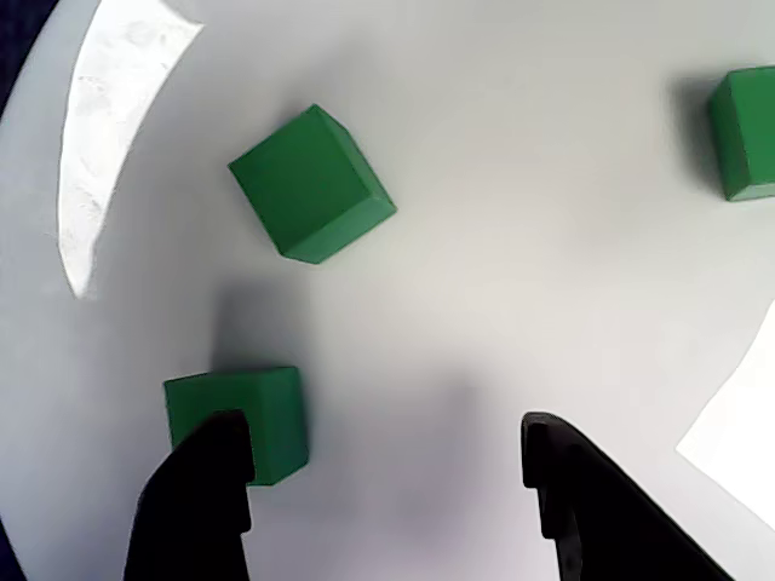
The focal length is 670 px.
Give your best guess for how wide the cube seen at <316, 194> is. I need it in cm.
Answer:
around 2.4 cm
